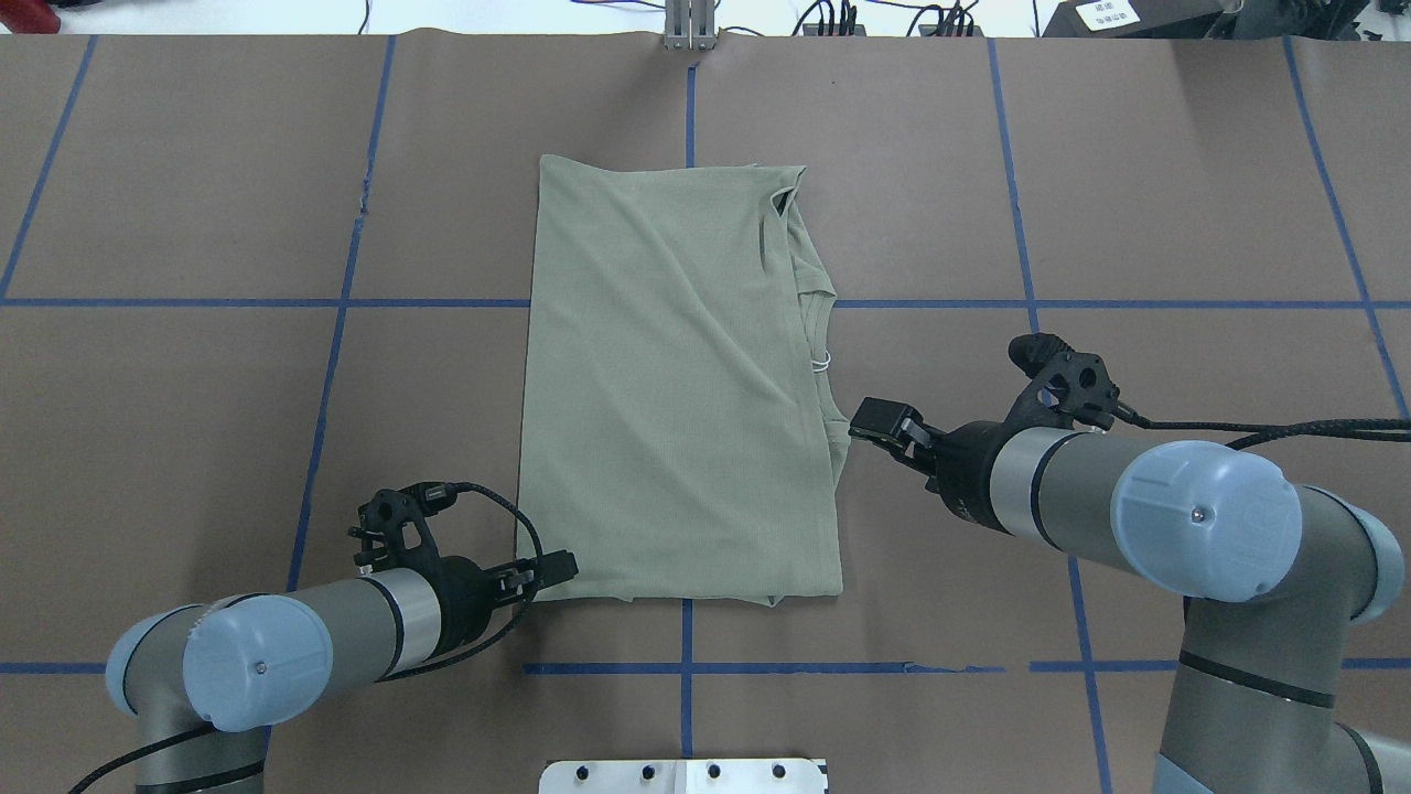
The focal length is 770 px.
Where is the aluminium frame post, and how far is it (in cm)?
(689, 24), 99.0 cm
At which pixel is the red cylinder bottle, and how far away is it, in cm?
(21, 17), 111.8 cm
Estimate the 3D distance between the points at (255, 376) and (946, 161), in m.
0.86
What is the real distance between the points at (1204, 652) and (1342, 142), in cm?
89.3
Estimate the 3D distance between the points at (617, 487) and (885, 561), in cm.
28.8
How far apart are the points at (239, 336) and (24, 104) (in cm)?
46.7
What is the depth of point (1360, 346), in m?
0.89
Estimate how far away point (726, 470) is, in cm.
82.1
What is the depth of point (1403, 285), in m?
0.92
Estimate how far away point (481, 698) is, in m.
0.74
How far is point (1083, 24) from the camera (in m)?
1.10
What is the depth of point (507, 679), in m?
0.75
